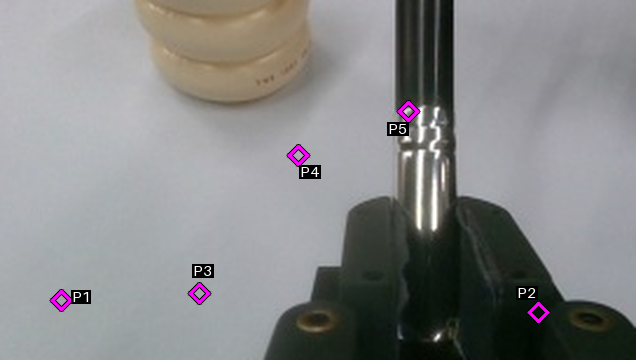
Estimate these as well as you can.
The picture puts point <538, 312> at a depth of 71 mm.
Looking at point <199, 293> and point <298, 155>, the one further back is point <298, 155>.
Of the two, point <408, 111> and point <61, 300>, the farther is point <61, 300>.
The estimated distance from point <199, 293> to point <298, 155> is 100 mm.
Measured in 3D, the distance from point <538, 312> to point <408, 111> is 38 mm.
